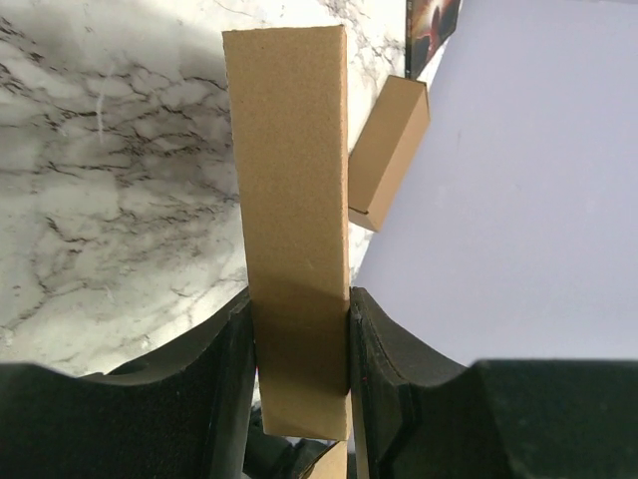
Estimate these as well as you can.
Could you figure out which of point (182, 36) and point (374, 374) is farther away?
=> Point (182, 36).
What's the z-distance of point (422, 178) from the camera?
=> Approximately 729 mm.
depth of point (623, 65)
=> Approximately 613 mm.
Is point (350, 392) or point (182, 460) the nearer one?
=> Point (182, 460).
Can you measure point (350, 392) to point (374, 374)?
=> Approximately 62 mm.
